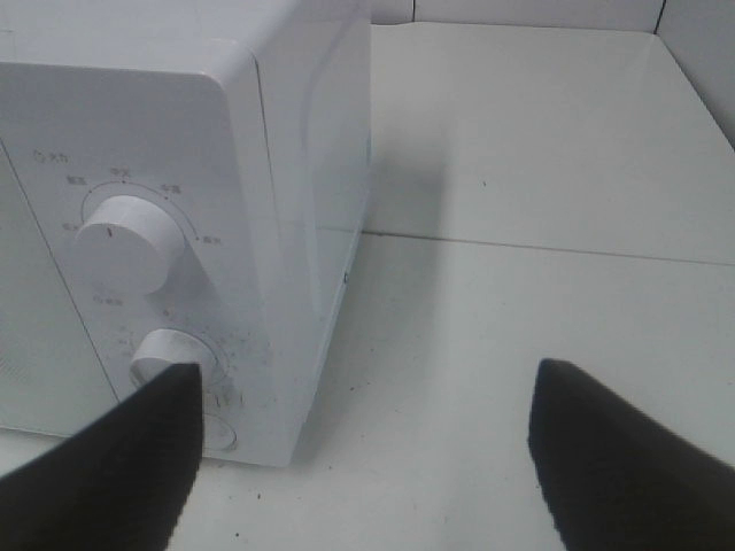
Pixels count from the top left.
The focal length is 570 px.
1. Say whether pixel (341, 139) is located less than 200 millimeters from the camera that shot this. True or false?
false
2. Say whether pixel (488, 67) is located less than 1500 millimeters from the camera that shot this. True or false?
true
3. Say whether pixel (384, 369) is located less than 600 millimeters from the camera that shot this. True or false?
true
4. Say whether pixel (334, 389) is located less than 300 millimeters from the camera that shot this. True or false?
false
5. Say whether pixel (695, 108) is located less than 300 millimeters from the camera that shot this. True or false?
false
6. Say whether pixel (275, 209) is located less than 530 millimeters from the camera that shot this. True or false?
true
